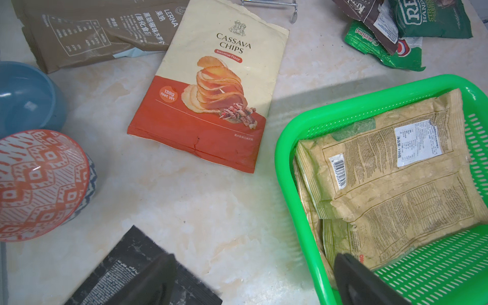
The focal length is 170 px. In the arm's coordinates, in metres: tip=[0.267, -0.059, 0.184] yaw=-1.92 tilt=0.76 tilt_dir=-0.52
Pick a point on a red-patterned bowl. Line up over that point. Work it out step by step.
Red-patterned bowl: at (51, 184)
Spot straight below the gripper: (232, 229)
Gap right in the picture: about -0.204 m
Gap up in the picture: about 0.050 m
Picture right, in the arm's axes = (cos(yaw), sin(yaw)) = (cos(-1.92), sin(-1.92)) = (-0.342, -0.940)
Picture up, in the arm's axes = (-sin(yaw), cos(yaw)) = (0.940, -0.342)
Move = gap right * picture right + gap up * picture up = -0.204 * (-0.342, -0.940) + 0.050 * (0.940, -0.342) = (0.117, 0.175) m
New position = tip + move = (0.267, -0.059) + (0.117, 0.175) = (0.384, 0.116) m
Length of the move = sqrt(0.117^2 + 0.175^2) = 0.211 m
Lined up before the move (within 0.02 m)? 0.211 >= 0.02, so no
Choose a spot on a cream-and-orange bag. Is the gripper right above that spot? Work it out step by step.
Cream-and-orange bag: at (202, 111)
Spot straight below the gripper: (232, 229)
Gap right in the picture: about -0.052 m
Gap up in the picture: about 0.166 m
Picture right, in the arm's axes = (cos(yaw), sin(yaw)) = (cos(-1.92), sin(-1.92)) = (-0.342, -0.940)
Picture up, in the arm's axes = (-sin(yaw), cos(yaw)) = (0.940, -0.342)
Move = gap right * picture right + gap up * picture up = -0.052 * (-0.342, -0.940) + 0.166 * (0.940, -0.342) = (0.174, -0.008) m
New position = tip + move = (0.267, -0.059) + (0.174, -0.008) = (0.441, -0.067) m
Length of the move = sqrt(0.174^2 + (-0.008)^2) = 0.174 m
Lined up (within 0.02 m)? 0.174 >= 0.02, so no
